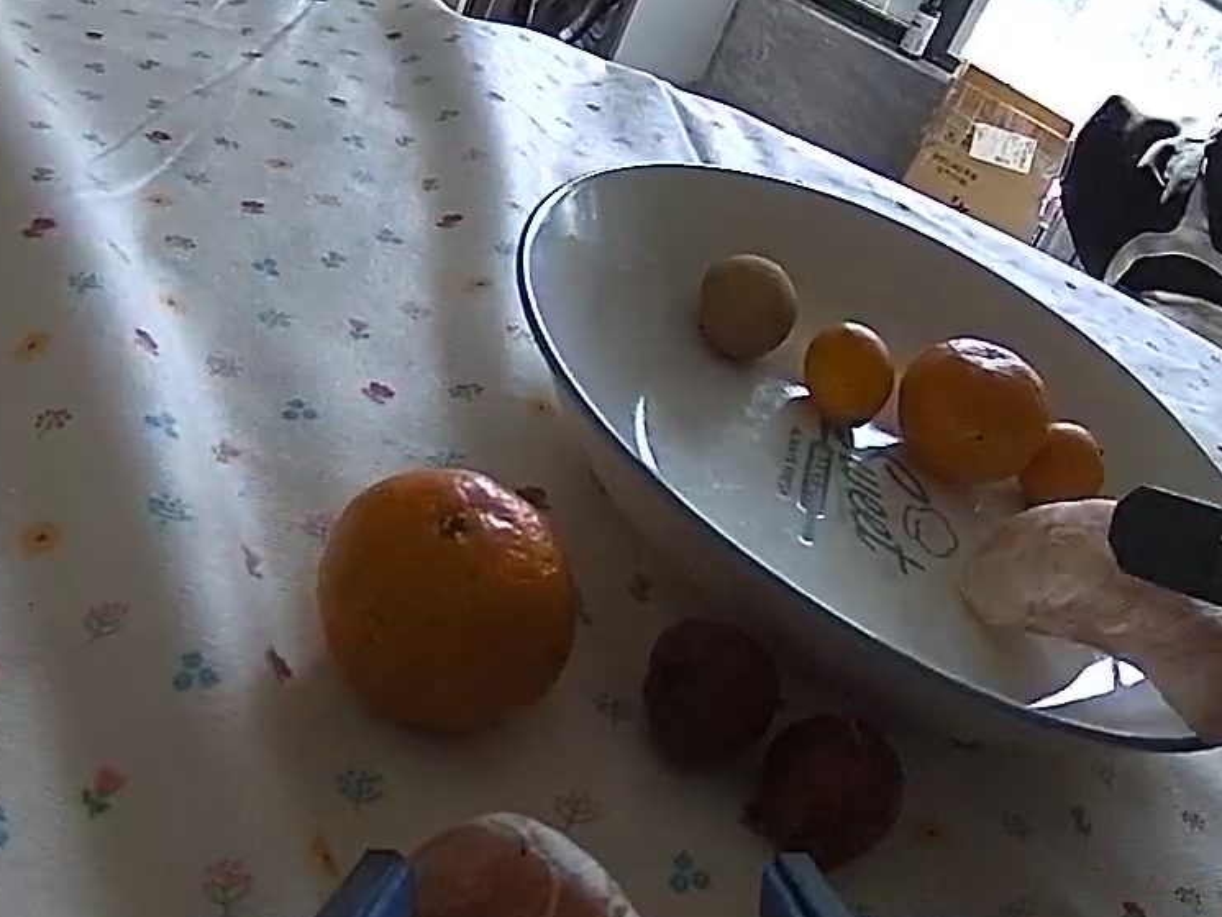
Question: Find the true width of the tangerine near (445, 589).
[A] 1.9 centimeters
[B] 8.4 centimeters
[C] 4.0 centimeters
[D] 0.9 centimeters
Answer: [C] 4.0 centimeters

Question: farther from camera: the tangerine near (445, 589) or the white plate?
[A] the white plate
[B] the tangerine
Answer: [A] the white plate

Question: Find the real distance, not the image one, between the tangerine near (445, 589) and the white plate near (791, 515).
[A] 11.7 centimeters
[B] 16.6 centimeters
[C] 23.6 centimeters
[D] 33.5 centimeters
Answer: [A] 11.7 centimeters

